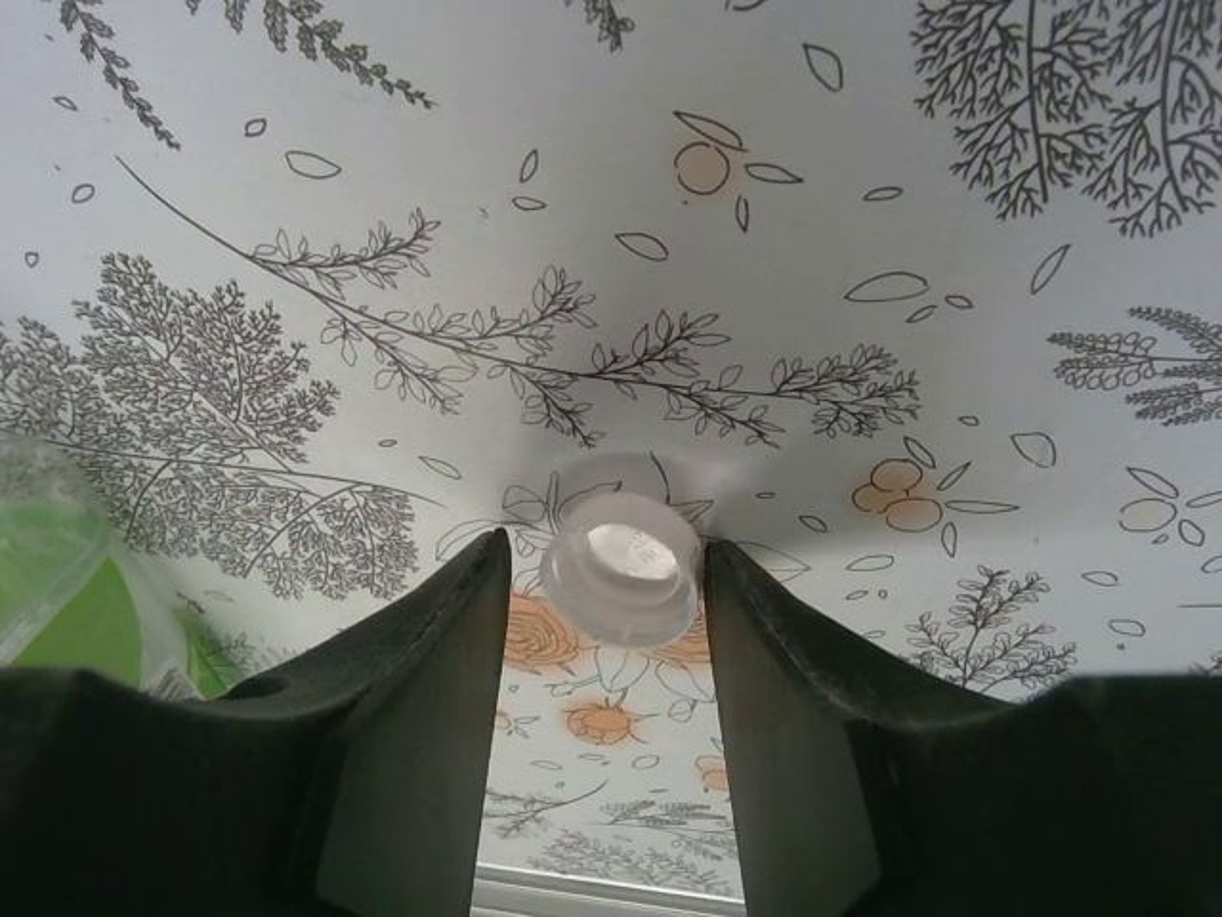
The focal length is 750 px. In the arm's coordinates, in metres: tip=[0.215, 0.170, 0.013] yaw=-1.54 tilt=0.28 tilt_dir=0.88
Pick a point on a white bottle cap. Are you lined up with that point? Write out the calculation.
White bottle cap: pixel (621, 562)
Spot straight below the gripper: (605, 552)
Offset right in the picture ≈ 0.003 m
Offset up in the picture ≈ -0.002 m
Picture right, in the arm's axes = (cos(yaw), sin(yaw)) = (cos(-1.54), sin(-1.54)) = (0.031, -1.000)
Picture up, in the arm's axes = (-sin(yaw), cos(yaw)) = (1.000, 0.031)
Move = offset right × picture right + offset up × picture up = 0.003 × (0.031, -1.000) + (-0.002) × (1.000, 0.031) = (-0.002, -0.003) m
Target = tip + move = (0.215, 0.170) + (-0.002, -0.003) = (0.213, 0.167) m
Length of the move = √((-0.002)² + (-0.003)²) = 0.004 m
Lined up (within 0.02 m)? 0.004 < 0.02, so yes
